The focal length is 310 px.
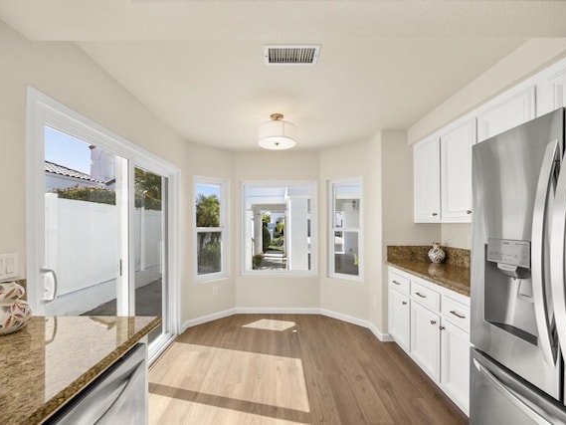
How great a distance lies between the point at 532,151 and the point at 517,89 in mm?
1078

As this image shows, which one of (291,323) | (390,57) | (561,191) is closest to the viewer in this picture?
(561,191)

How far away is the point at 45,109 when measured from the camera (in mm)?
1615

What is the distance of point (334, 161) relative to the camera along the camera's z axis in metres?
4.34

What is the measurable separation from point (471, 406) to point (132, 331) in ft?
5.55

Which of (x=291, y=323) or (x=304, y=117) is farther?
(x=291, y=323)

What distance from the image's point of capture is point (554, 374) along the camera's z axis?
1.11 m

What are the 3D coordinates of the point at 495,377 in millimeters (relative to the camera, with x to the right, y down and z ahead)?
(955, 742, 1401)

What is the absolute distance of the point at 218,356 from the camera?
3.07m

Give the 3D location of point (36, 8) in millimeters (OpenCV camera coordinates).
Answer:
(-1004, -829, 1227)

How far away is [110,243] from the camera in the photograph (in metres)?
2.37

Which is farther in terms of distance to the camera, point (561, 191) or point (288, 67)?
point (288, 67)

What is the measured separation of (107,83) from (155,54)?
51 centimetres

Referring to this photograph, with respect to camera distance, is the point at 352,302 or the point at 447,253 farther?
the point at 352,302

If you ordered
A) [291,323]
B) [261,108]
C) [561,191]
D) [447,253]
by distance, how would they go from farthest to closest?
[291,323]
[447,253]
[261,108]
[561,191]

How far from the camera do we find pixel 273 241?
15.5 ft

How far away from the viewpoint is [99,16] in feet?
4.11

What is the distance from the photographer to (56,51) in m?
1.66

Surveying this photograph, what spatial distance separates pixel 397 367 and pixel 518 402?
5.90ft

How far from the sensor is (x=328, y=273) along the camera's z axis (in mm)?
4457

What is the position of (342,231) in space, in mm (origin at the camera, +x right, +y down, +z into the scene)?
(836, 265, 4336)

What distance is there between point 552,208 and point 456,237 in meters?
2.34

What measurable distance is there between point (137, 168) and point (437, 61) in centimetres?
257
